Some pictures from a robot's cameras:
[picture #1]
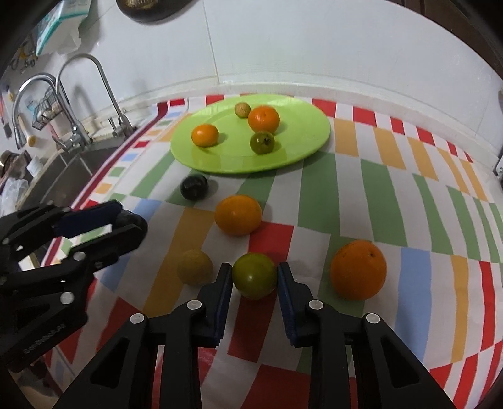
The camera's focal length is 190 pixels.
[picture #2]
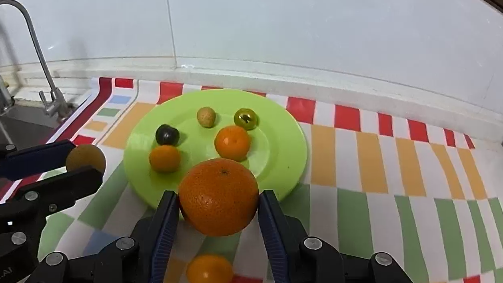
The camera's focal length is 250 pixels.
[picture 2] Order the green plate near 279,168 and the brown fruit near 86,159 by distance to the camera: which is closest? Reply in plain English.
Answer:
The brown fruit is nearer.
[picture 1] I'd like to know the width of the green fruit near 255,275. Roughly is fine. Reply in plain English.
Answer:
About 28 millimeters, judging by the image.
